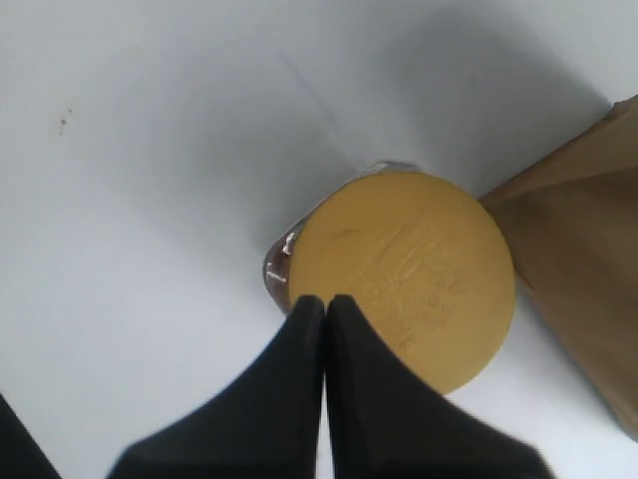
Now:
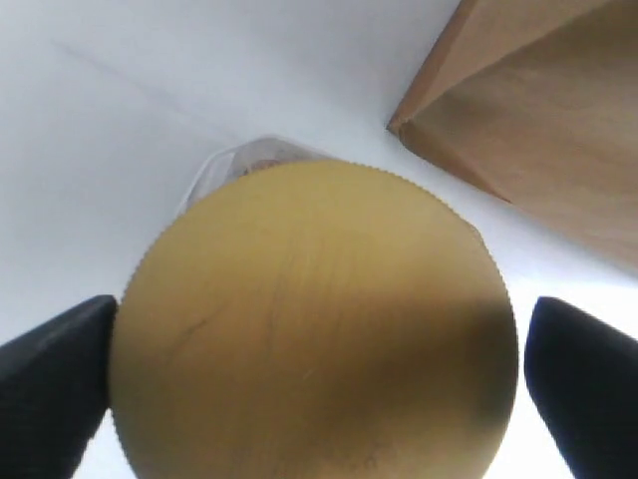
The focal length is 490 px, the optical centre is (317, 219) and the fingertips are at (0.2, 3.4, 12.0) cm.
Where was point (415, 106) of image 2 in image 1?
[497, 198]
